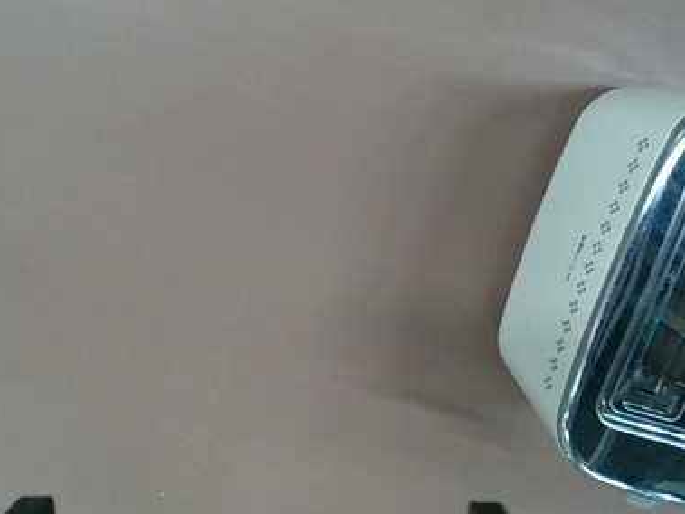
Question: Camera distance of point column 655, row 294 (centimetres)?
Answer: Roughly 40.8cm

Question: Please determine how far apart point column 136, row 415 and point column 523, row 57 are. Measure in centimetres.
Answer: Roughly 43.8cm

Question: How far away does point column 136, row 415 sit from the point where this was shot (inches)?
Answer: Roughly 23.8in

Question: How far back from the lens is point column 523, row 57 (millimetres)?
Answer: Roughly 545mm

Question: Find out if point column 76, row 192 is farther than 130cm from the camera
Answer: No

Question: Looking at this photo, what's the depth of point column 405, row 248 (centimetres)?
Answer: Roughly 57.8cm

